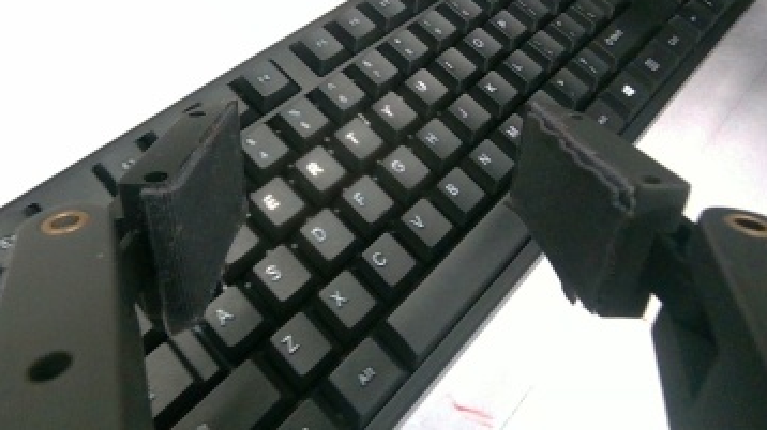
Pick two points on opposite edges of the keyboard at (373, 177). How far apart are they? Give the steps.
Real size ≈ 12.9 cm
Endpoints: (289, 37), (469, 336)
Size in pixels = √((469 − 289)² + (336 − 37)²) = 349 px
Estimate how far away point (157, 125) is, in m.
0.159
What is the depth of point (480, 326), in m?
0.153
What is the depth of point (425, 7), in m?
0.207
